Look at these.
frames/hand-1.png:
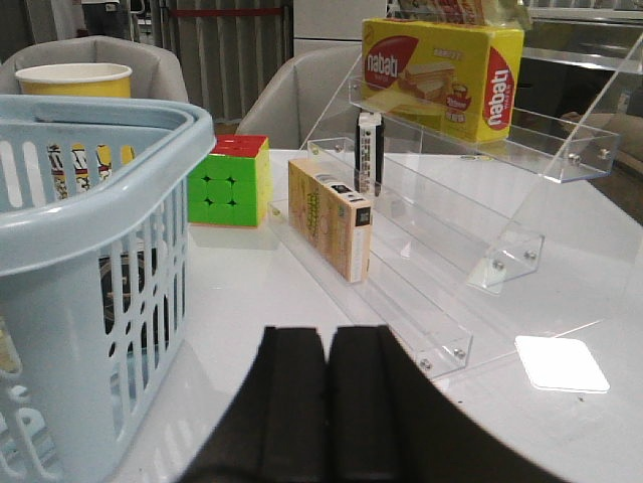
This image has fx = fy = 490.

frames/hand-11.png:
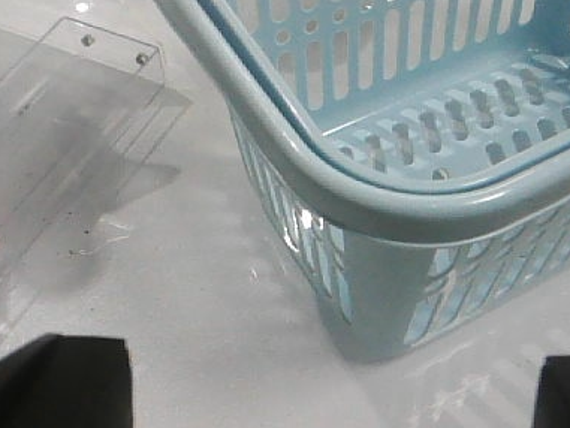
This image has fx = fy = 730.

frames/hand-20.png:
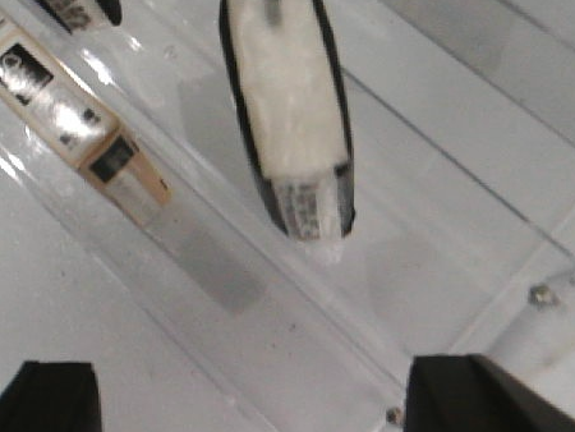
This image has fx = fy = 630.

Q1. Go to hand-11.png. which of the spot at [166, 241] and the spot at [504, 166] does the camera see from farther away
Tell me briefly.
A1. That would be the spot at [166, 241].

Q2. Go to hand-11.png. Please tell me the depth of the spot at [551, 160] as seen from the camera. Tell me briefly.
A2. I'd estimate 9.9 inches.

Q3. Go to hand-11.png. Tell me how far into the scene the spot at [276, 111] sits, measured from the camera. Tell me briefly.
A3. 10.3 inches from the camera.

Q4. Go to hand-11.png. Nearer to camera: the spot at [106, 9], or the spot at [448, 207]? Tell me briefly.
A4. The closer one is the spot at [448, 207].

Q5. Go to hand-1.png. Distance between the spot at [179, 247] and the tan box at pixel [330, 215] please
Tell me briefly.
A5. That's roughly 7.7 inches.

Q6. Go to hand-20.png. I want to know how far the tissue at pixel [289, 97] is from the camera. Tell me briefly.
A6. I'd say 6.0 inches.

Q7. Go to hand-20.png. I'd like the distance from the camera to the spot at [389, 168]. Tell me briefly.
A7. Roughly 12.1 inches.

